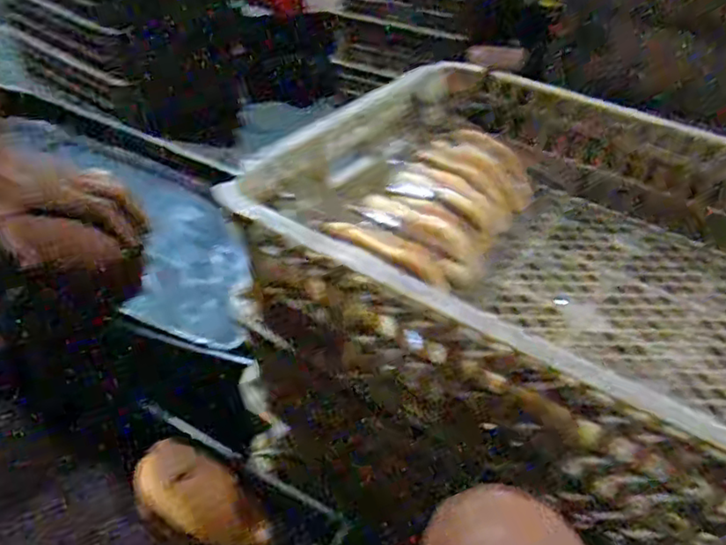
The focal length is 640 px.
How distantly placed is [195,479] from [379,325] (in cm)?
23.2

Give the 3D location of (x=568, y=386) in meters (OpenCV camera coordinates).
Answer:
(0.135, 0.075, 0.415)

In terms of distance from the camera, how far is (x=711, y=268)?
2.183 feet

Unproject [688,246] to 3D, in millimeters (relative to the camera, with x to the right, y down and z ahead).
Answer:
(365, -30, 697)

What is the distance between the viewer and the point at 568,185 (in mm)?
765

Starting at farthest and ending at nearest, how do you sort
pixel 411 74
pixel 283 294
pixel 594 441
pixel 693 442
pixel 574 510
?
pixel 411 74 → pixel 283 294 → pixel 574 510 → pixel 594 441 → pixel 693 442

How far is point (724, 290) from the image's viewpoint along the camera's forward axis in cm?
64.0

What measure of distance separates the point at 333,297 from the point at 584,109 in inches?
16.34

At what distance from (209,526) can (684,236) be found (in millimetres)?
577

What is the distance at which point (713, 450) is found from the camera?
365 mm

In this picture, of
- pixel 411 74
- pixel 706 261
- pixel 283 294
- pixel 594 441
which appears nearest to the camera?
pixel 594 441

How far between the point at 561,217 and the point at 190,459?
47.3 cm

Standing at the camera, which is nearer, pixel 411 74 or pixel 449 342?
pixel 449 342

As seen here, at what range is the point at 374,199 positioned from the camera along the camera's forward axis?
0.641 meters

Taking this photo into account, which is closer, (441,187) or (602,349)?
(602,349)

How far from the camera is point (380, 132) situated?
2.369 feet

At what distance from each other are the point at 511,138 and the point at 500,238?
151 mm

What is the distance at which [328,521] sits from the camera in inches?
23.22

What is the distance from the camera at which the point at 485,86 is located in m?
0.766

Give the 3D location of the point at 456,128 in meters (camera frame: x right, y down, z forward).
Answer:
(0.115, -0.175, 0.772)

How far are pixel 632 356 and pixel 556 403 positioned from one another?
19.3 centimetres

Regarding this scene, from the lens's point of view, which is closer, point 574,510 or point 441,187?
point 574,510

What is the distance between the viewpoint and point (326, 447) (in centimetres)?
63.3
